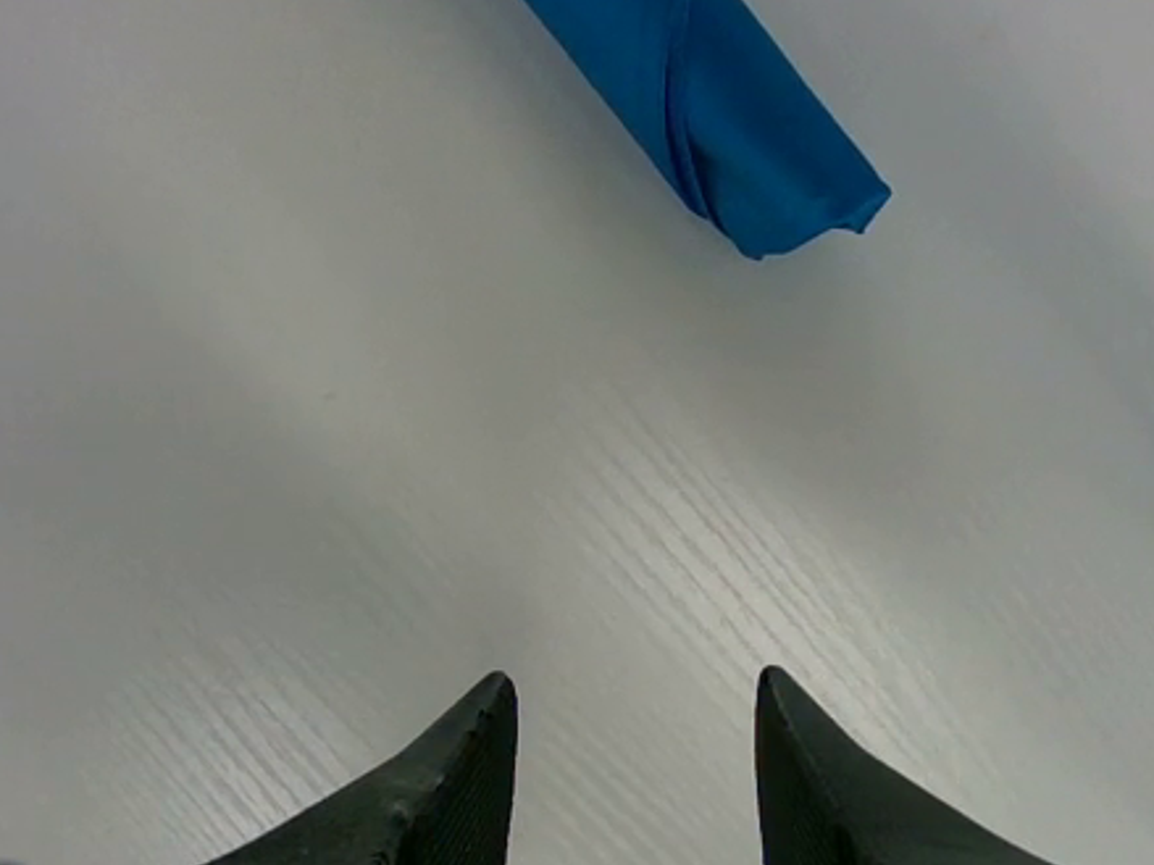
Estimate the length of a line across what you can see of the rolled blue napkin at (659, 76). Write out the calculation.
True size ≈ 3.7 cm
Edge pixels: (612, 114), (746, 8)
Apparent size = √((746 - 612)² + (114 - 8)²) = 171 px
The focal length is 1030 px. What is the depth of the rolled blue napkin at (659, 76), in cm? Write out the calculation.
Distance from the camera = focal length · true size / apparent size = 1030 · 3.7 / 171 = 22.3 cm
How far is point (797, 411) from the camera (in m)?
0.26
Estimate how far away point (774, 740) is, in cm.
12.3
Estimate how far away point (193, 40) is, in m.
0.23
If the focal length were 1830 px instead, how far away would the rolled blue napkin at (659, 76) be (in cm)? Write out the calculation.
Distance from the camera = focal length · true size / apparent size = 1830 · 3.7 / 171 = 39.6 cm
